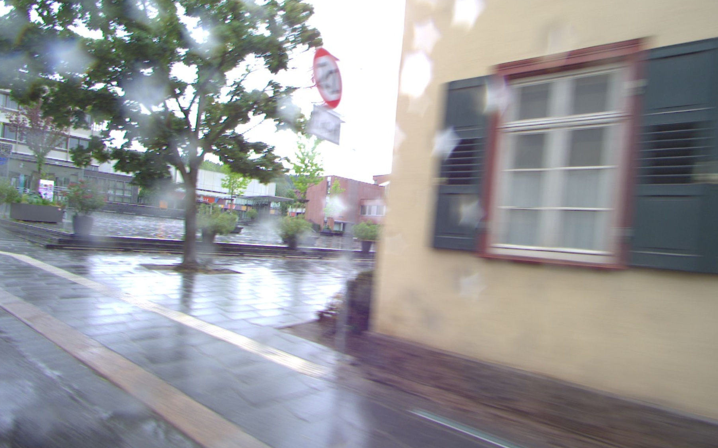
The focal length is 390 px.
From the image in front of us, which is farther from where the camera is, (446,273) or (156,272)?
(156,272)

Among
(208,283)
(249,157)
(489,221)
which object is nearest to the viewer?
(489,221)

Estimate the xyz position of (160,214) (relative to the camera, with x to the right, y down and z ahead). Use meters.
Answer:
(-25.08, -1.15, 49.39)

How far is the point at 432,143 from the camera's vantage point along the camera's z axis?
3797 mm

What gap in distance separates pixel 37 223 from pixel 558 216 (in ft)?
67.9

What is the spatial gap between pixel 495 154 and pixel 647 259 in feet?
4.50

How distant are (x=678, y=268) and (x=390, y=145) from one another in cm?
252

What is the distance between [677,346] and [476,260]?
4.75 ft

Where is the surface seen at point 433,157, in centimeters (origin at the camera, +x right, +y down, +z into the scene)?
(70, -60, 373)

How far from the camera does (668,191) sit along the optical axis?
8.77 feet

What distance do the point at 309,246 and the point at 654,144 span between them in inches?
775

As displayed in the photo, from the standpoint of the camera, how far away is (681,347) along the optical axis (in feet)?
8.45

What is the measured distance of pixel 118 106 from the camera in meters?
9.60

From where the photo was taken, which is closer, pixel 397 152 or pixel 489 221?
pixel 489 221

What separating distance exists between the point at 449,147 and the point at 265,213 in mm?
62240

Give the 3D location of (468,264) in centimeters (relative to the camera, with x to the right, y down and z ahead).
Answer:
(96, 34, 345)

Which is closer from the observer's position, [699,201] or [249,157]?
[699,201]

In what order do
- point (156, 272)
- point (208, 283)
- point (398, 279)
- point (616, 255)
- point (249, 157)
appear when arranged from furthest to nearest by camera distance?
point (249, 157), point (156, 272), point (208, 283), point (398, 279), point (616, 255)

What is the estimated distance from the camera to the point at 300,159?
2235cm

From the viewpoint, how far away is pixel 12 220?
17143 mm

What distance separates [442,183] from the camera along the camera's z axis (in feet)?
11.7

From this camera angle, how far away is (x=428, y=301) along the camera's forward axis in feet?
11.9

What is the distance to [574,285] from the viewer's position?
9.81ft
